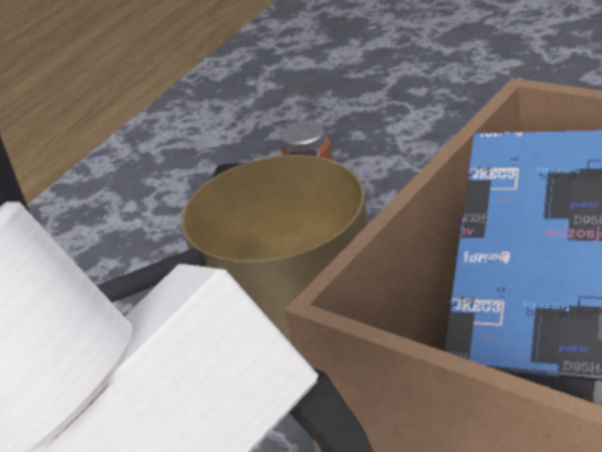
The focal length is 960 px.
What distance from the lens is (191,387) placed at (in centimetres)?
33.9

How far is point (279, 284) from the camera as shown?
0.98 m

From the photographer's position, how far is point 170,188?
1.32 metres

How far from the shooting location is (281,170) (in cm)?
112.9

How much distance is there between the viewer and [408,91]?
4.711 feet

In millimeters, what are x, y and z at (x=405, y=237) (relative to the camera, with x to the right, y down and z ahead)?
(88, 9, 831)

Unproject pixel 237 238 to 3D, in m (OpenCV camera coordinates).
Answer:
(-0.077, 0.016, 1.158)

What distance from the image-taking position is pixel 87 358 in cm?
32.0

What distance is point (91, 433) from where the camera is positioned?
0.33 meters

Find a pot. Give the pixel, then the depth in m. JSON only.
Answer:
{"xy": [264, 228], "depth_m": 1.170}

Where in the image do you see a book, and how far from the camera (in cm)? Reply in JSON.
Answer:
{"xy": [560, 255], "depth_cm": 76.1}

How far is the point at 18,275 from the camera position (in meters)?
0.31
